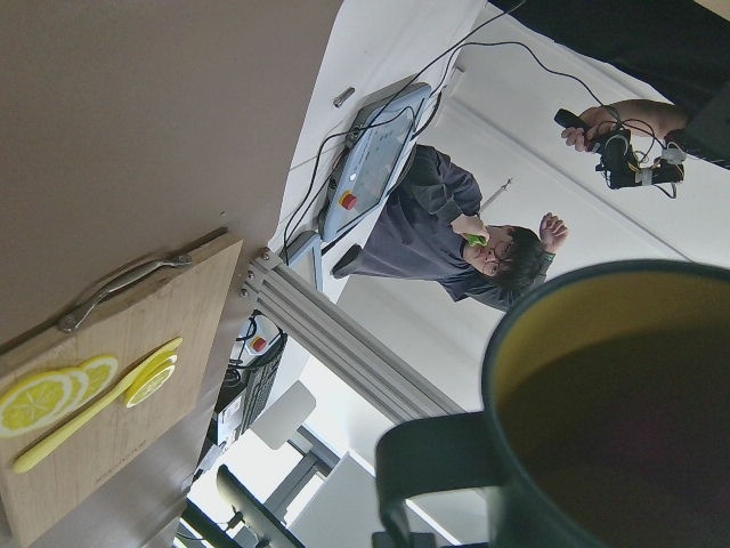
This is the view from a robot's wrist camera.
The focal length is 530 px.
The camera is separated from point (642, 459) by 175mm.
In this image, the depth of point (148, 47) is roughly 291mm.
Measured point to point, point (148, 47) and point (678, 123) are 1300mm apart.
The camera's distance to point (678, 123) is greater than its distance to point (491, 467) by 1123mm.
